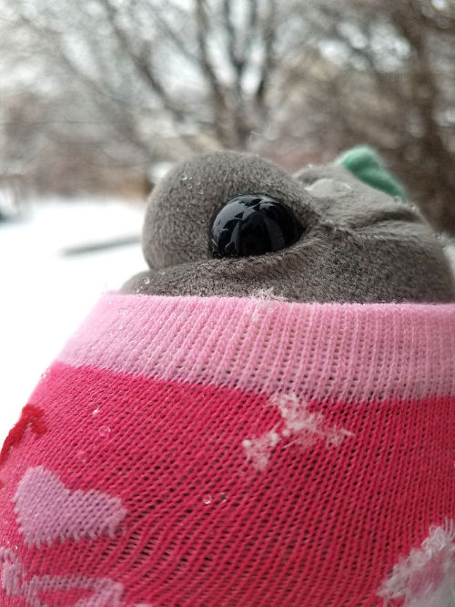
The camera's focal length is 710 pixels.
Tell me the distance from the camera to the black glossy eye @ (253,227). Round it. 11 cm
